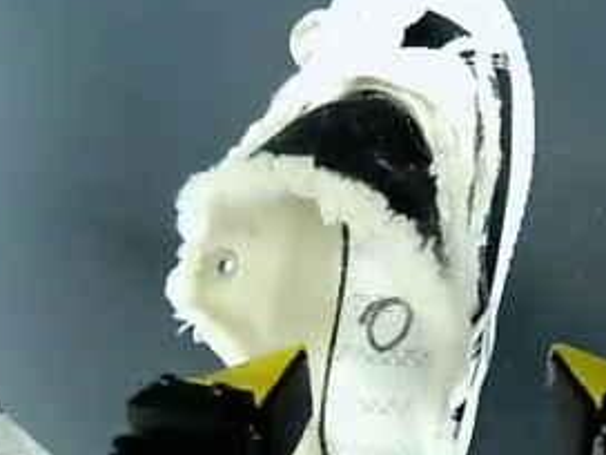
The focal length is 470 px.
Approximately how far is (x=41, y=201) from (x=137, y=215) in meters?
0.113

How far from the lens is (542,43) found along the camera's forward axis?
19.3 centimetres

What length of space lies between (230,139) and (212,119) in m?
0.019

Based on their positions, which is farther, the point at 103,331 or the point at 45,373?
the point at 45,373

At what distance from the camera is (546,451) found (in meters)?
0.182

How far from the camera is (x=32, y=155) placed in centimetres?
33.8

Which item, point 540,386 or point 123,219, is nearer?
point 540,386

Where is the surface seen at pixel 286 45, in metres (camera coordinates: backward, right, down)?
(-0.249, -0.012, -0.100)

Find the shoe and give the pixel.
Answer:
(379,224)

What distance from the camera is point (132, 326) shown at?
278 mm

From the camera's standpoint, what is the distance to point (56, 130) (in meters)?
0.326

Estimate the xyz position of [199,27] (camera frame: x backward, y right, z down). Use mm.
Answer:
(-276, -71, -122)

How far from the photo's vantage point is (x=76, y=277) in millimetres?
302

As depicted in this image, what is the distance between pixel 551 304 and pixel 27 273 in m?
0.362

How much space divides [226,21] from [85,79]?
0.425 feet

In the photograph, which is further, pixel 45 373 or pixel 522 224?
pixel 45 373

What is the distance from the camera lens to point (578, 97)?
18.6 centimetres

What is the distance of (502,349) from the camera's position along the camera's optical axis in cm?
19.5
